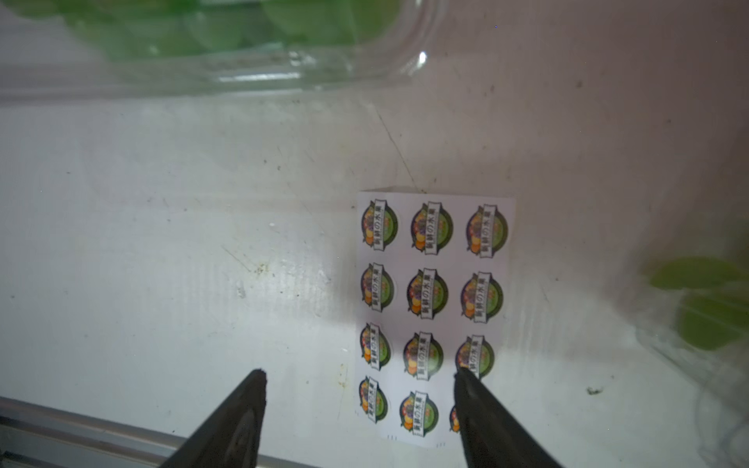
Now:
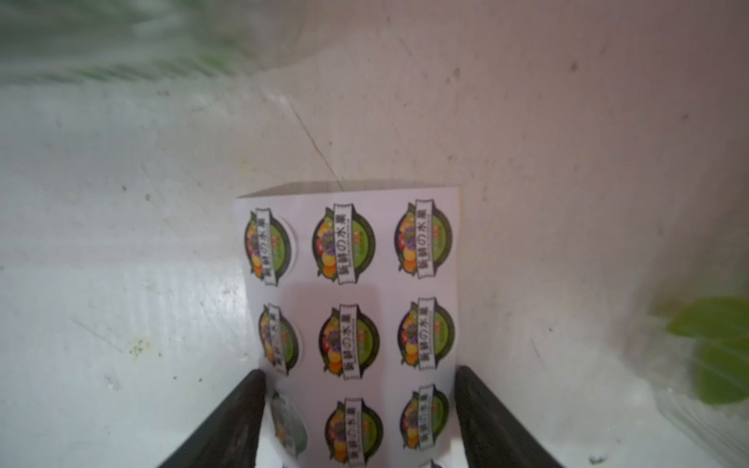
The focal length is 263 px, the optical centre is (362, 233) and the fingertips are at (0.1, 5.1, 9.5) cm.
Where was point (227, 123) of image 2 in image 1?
[334, 121]
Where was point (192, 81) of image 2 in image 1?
[314, 93]
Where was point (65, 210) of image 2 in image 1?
[228, 174]
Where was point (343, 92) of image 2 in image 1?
[411, 101]
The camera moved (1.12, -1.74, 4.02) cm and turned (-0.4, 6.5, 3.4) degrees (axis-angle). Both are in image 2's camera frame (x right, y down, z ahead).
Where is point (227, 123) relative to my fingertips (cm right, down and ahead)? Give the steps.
Match in image 1: (334, 121)
Lens distortion: small
Without the rotation = (334, 121) rotated by (0.4, -6.5, -3.4) degrees = (296, 119)
Shift in x = 296 - 227 = 69 px
Pixels from centre = 296 - 362 = -66 px
Depth = (focal length × move right - pixels from centre × move ahead) / shift = (263 × 1.12 - (-66) × 4.02) / 69 = (294.56 - (-265.32)) / 69 = 559.88 / 69 = 8.1 cm
Right of the camera ≈ -4.2 cm
Down from the camera ≈ -3.2 cm
From the fingertips = (right, down, depth) - fingertips = (-4.2, -3.2, 8.1) - (0.1, 5.1, 9.5) = (-4.3, -8.3, -1.4) cm
Is that point where the fingertips would close? no
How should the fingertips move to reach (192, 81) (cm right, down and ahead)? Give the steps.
Match in image 1: (314, 93)
Lens distortion: small
Without the rotation = (314, 93) rotated by (0.4, -6.5, -3.4) degrees = (273, 91)
Shift in x = 273 - 192 = 81 px
Pixels from centre = 273 - 362 = -89 px
Depth = (focal length × move right - pixels from centre × move ahead) / shift = (263 × 1.12 - (-89) × 4.02) / 81 = (294.56 - (-357.78)) / 81 = 652.34 / 81 = 8.1 cm
Right of the camera ≈ -5.2 cm
Down from the camera ≈ -4.4 cm
From the fingertips = (right, down, depth) - fingertips = (-5.2, -4.4, 8.1) - (0.1, 5.1, 9.5) = (-5.3, -9.5, -1.4) cm
Is that point where the fingertips would close? no
